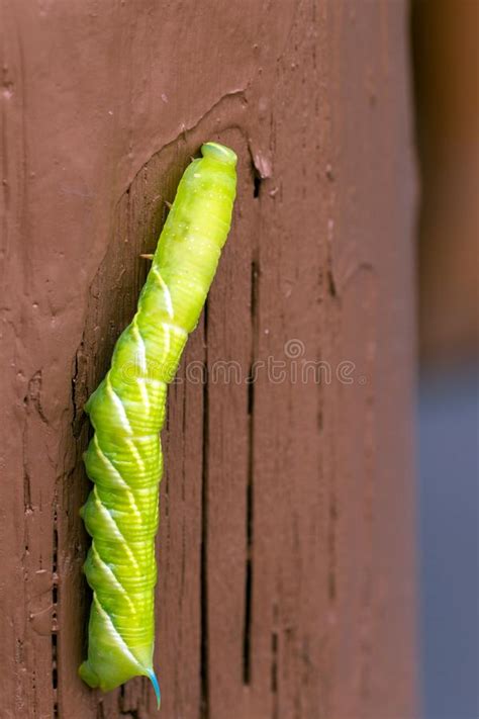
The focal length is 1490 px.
distance camera the caterpillar body segment
In centimetres, please. A rough figure will do.
19

distance camera pixel (7, 76)
In centimetres, please. A rough figure will do.
18

distance camera pixel (159, 203)
In centimetres, please. A rough figure will do.
20

distance camera pixel (349, 400)
In centimetres, please. A rough figure will do.
24

distance camera pixel (211, 226)
In centimetres, please. A rough figure will do.
20

